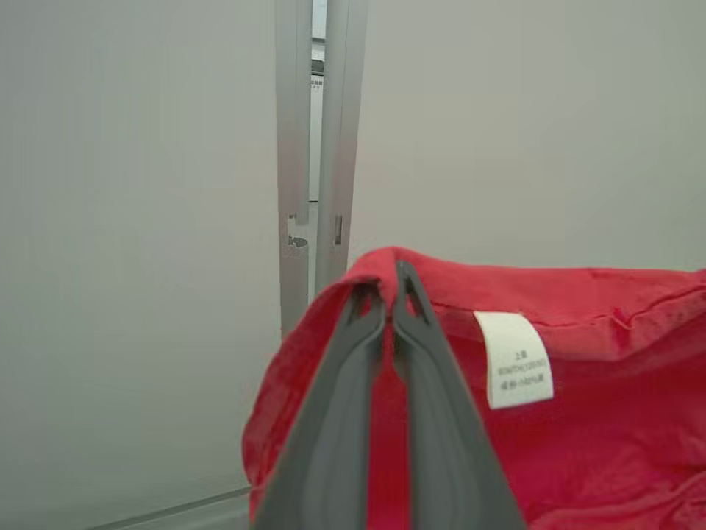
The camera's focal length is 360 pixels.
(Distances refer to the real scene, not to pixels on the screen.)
| the spot at <485, 140> ↔ the spot at <484, 59> distance | 8 centimeters |
| 3D dist the spot at <166, 317> to the spot at <543, 103> | 49 centimeters |
| sensor-to-spot at <547, 154> distance | 42 centimeters |
| the spot at <166, 317> camera range | 40 centimeters |
| true distance the spot at <504, 108> to the spot at <410, 129> | 11 centimeters |
| the spot at <504, 108> camera range | 38 centimeters |
| depth of the spot at <410, 129> | 37 centimeters |
